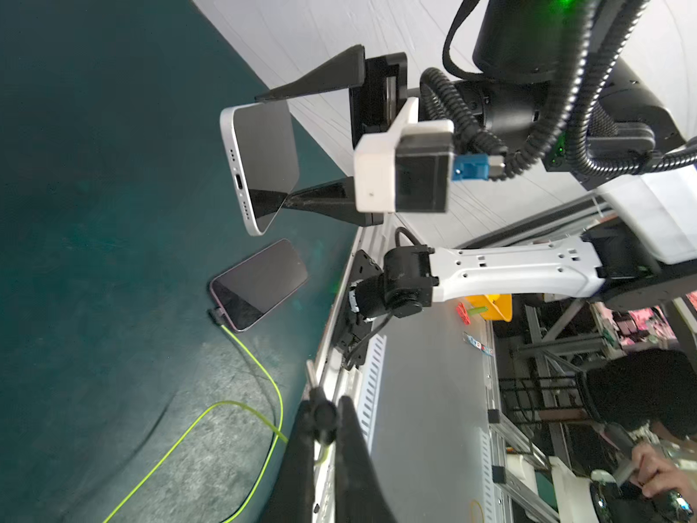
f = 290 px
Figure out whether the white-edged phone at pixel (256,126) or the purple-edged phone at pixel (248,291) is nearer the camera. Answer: white-edged phone
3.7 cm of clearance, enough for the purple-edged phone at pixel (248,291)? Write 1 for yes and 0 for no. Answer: 0
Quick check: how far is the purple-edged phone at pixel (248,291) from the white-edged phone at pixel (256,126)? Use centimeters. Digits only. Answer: 23.4
